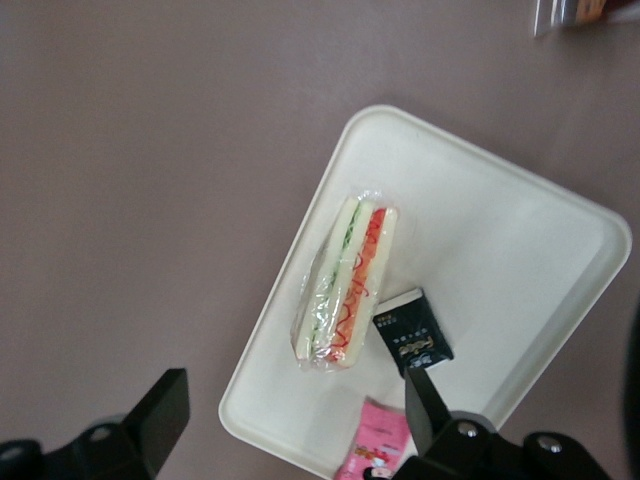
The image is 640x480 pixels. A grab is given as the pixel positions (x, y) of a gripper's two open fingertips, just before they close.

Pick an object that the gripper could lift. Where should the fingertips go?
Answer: [[285, 308], [388, 332]]

